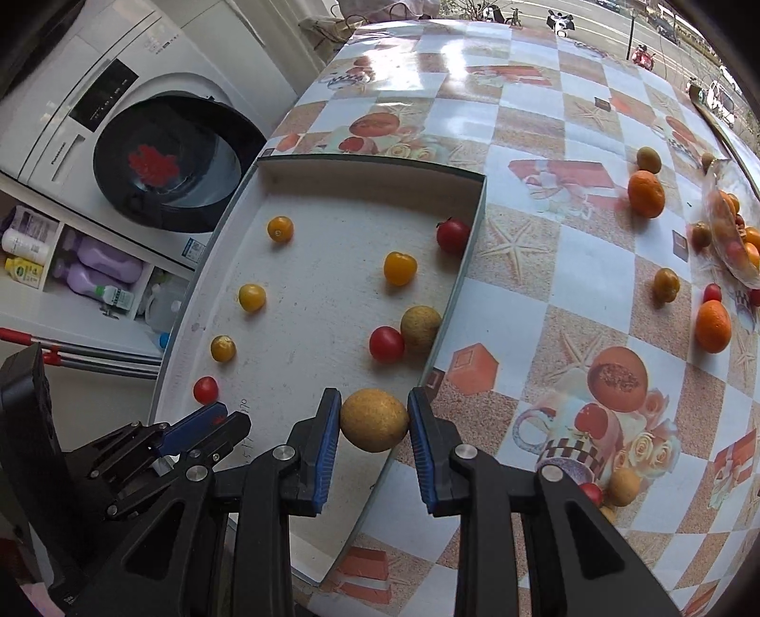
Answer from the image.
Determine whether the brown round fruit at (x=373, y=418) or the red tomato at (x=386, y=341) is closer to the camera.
The brown round fruit.
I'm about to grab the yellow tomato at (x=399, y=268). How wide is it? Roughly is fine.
2 cm.
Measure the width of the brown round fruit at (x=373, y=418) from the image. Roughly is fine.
3 cm.
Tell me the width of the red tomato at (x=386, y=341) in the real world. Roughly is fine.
2 cm.
